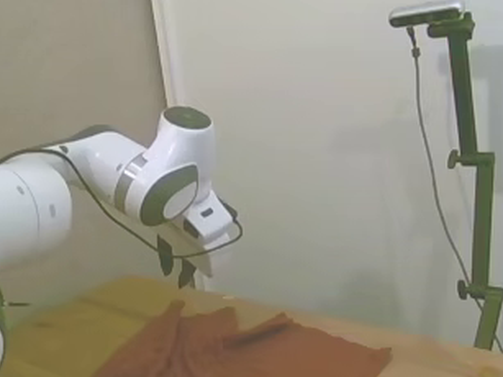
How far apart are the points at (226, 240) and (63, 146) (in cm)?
29.0
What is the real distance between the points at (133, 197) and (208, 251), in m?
0.174
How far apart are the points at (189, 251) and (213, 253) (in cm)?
6.2
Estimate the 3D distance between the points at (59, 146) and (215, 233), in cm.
26.3
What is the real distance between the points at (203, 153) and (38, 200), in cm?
31.1
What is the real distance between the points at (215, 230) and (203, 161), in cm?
11.0
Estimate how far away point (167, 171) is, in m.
0.854
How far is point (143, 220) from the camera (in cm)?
85.8
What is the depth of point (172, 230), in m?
1.030
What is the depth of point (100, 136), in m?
0.889
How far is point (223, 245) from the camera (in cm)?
98.1
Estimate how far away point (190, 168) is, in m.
0.882
